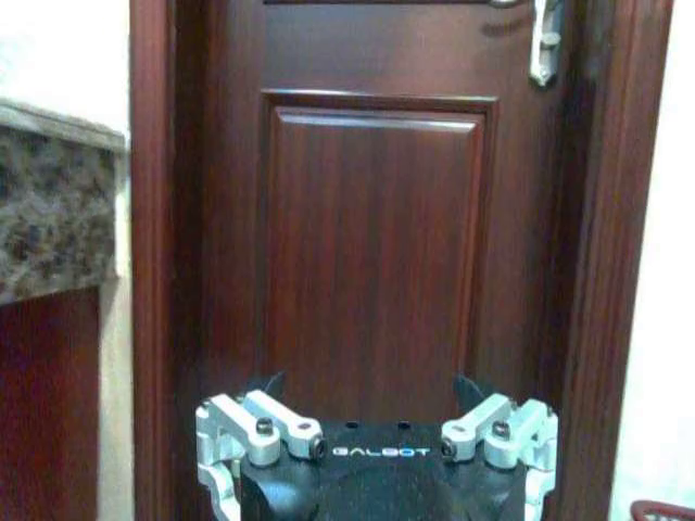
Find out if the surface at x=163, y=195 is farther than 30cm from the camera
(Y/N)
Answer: Y
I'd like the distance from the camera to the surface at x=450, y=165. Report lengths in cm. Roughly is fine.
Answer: 64cm
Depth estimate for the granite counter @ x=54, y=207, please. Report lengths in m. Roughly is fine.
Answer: 0.51m
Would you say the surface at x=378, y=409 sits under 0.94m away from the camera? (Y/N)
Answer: Y
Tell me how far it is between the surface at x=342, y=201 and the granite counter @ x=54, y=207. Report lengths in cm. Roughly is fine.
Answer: 45cm
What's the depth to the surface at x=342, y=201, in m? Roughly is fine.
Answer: 0.67m
